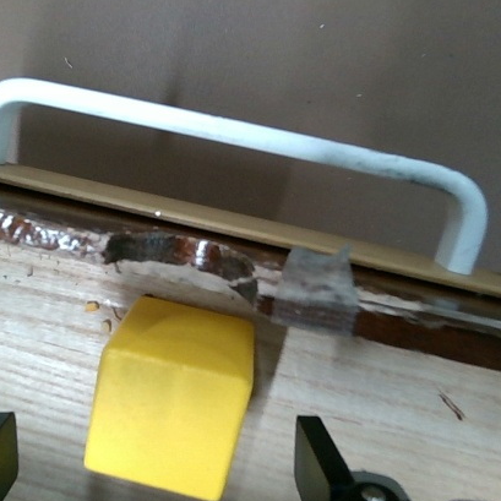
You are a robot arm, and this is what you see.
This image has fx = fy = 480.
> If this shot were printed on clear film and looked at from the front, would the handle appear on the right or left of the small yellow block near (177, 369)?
left
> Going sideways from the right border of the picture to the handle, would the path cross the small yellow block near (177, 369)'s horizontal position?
yes
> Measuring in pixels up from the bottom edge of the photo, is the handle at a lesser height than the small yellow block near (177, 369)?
no
